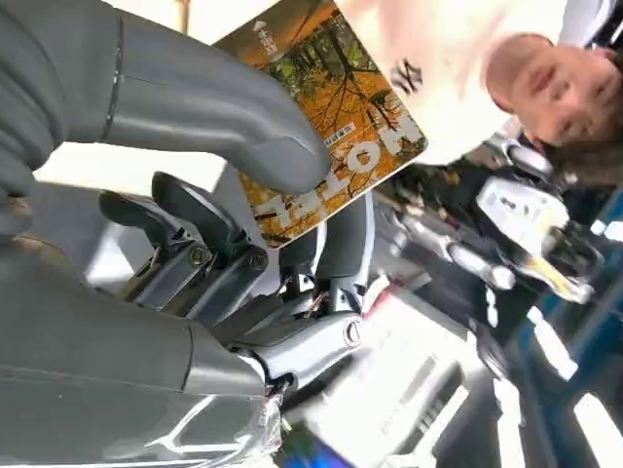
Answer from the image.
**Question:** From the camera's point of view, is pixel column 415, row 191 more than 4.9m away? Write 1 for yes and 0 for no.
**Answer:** 0

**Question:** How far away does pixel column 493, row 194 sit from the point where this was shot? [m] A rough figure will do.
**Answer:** It's roughly 2.0m from the lens.

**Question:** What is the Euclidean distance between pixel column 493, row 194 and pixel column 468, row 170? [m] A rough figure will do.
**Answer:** I'd say 0.2m.

